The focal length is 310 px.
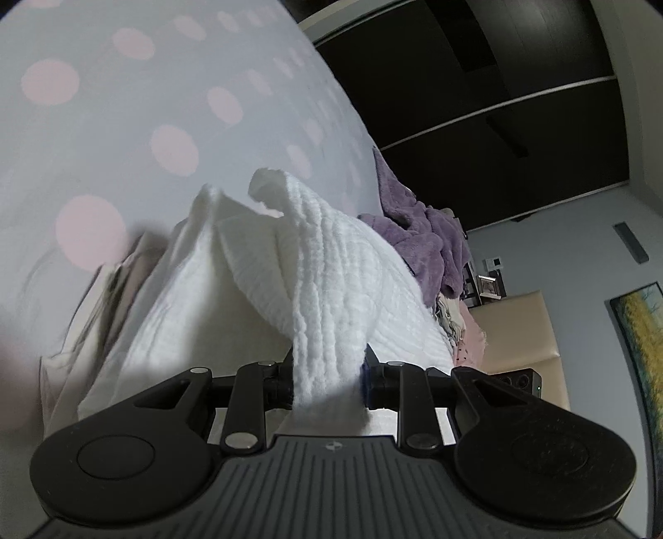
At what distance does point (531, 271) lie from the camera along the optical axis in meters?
1.752

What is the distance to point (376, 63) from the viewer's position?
1570 mm

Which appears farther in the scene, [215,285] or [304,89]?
[304,89]

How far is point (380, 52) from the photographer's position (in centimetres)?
151.2

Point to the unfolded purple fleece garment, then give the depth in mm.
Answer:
(419, 241), 755 mm

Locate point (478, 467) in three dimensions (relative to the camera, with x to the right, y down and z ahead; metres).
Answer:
(0.029, 0.039, 0.048)

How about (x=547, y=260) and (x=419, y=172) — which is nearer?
(x=547, y=260)

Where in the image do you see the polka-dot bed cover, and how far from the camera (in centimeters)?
(145, 83), 26.3 centimeters

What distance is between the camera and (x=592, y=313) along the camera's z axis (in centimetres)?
128.4

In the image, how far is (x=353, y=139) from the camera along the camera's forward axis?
842 mm

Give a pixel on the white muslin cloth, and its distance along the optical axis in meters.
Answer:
[332,286], 0.124 meters

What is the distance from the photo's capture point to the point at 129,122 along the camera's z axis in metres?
0.241

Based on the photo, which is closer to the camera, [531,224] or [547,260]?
[547,260]

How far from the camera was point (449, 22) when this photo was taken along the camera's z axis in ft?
4.193

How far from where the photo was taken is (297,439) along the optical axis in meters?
0.062

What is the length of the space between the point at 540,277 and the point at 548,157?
0.881 meters

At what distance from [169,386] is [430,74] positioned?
6.734 feet

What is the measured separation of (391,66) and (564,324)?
184.3 centimetres

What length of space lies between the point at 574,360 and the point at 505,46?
6.102 ft

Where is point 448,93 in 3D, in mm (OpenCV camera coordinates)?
(725, -1147, 1611)
